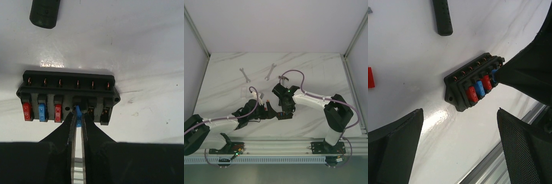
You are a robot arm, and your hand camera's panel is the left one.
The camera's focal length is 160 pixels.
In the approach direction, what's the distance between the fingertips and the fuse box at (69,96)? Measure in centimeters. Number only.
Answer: 1.5
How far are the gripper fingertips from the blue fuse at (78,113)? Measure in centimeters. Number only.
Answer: 1.1
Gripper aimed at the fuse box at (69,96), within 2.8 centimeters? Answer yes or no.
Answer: yes
